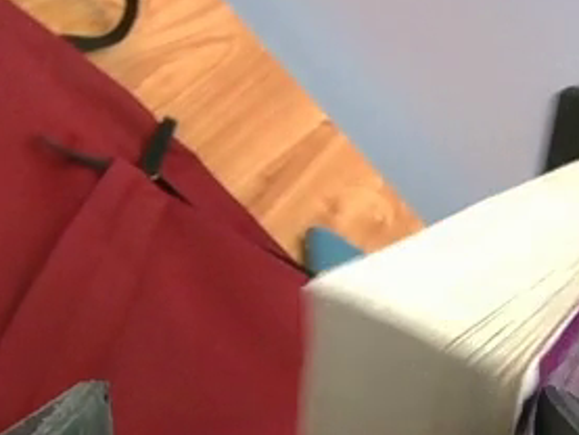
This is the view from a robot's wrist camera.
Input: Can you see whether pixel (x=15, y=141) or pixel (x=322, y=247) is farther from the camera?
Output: Pixel (x=322, y=247).
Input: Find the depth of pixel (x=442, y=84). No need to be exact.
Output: 861 millimeters.
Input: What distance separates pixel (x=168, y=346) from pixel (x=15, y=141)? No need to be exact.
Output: 143 millimeters.
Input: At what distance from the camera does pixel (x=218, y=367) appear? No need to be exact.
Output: 516 millimeters.
